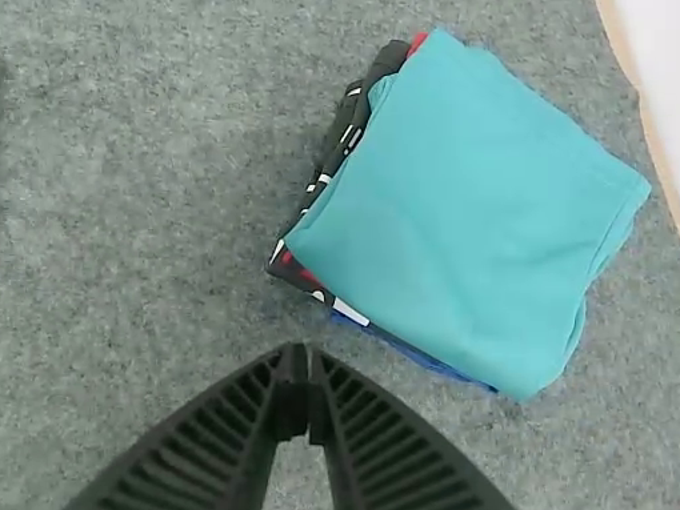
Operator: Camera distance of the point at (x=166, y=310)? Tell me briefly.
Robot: It's about 31.0 centimetres away.
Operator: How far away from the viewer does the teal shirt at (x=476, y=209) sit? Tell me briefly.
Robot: 30.5 centimetres or so.
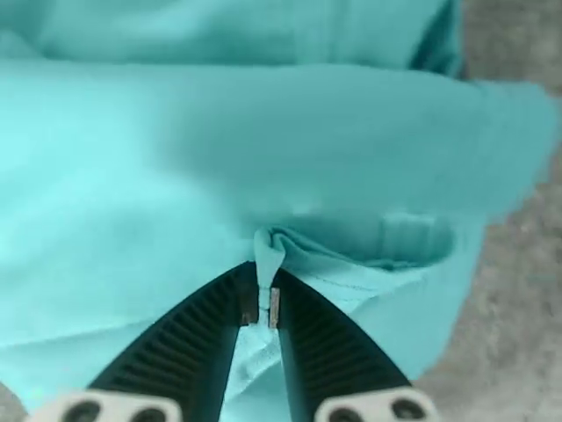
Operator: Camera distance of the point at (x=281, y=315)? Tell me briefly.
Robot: It's about 11.2 centimetres away.
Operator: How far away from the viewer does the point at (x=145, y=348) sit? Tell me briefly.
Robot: 9.0 centimetres or so.
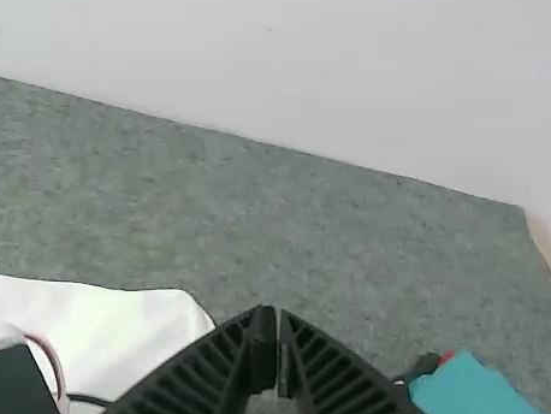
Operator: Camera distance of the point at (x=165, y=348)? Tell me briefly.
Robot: It's about 41.4 centimetres away.
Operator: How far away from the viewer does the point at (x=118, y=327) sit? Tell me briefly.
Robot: 41.5 centimetres or so.
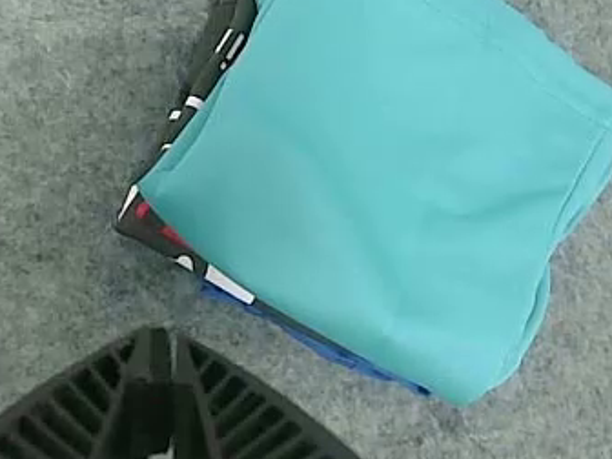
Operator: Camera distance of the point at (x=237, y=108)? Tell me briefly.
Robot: It's about 29.2 centimetres away.
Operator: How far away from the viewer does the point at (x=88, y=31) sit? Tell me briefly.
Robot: 34.1 centimetres or so.
